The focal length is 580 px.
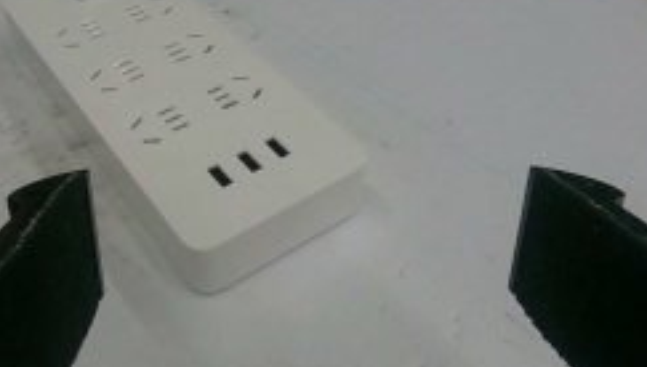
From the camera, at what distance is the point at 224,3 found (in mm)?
370

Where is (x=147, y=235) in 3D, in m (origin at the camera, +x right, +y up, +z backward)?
(-0.076, -0.022, -0.241)

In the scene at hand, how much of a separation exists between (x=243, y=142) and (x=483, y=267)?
0.111m

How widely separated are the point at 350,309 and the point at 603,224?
0.143 metres

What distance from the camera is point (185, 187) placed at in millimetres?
221

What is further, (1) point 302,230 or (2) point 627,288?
(1) point 302,230

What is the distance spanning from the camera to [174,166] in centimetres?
22.9

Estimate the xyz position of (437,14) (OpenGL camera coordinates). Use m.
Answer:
(0.069, 0.103, -0.375)

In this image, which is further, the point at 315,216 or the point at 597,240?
the point at 315,216

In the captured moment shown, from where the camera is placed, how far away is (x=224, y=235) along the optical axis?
0.207m

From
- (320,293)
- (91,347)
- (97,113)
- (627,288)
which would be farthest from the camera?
(97,113)

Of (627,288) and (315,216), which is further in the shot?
(315,216)

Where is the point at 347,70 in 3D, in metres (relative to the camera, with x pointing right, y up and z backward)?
(0.012, 0.062, -0.330)

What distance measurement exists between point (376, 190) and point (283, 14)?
0.152 m

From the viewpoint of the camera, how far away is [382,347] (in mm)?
215

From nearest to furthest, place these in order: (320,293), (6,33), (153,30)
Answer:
1. (320,293)
2. (153,30)
3. (6,33)

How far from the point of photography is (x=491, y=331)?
22.3 centimetres

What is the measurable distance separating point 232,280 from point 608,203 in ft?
0.509

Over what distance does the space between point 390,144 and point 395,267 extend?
73 millimetres

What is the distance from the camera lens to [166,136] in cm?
24.0

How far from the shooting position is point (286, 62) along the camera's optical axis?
332 millimetres

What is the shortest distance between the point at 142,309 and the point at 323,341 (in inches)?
2.79

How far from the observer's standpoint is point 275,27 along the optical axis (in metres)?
0.355
